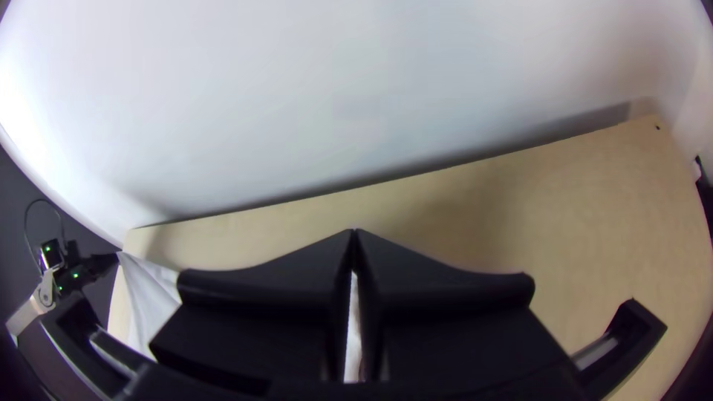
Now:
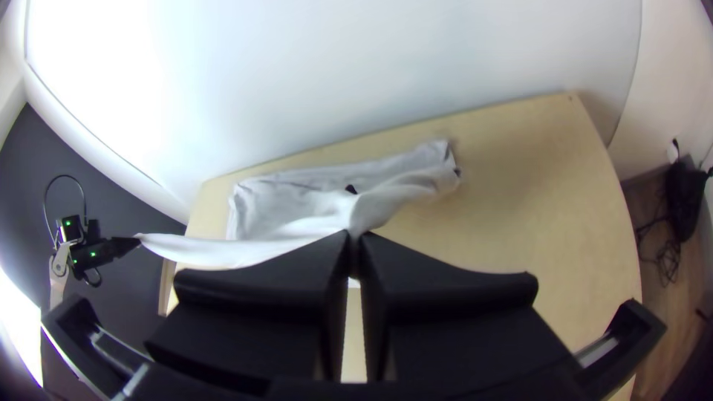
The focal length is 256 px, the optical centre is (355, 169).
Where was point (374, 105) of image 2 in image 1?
[300, 148]
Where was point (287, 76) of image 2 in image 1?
[145, 103]
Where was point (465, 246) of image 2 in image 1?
out of view
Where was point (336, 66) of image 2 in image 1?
[208, 75]
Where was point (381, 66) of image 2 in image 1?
[298, 66]
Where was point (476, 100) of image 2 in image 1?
[505, 136]
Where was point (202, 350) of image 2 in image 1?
on the gripper
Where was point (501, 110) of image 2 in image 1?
[562, 161]
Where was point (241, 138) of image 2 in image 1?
[137, 190]
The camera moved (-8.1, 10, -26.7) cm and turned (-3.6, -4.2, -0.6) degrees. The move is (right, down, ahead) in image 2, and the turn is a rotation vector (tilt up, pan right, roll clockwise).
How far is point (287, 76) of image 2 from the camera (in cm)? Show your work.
Match in image 1: (145, 103)
Lens distortion: too large to triangulate
Depth by eye: about 48.6 cm
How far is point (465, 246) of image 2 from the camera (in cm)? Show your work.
Match in image 1: out of view, so can't triangulate
Depth by eye: about 34.3 cm
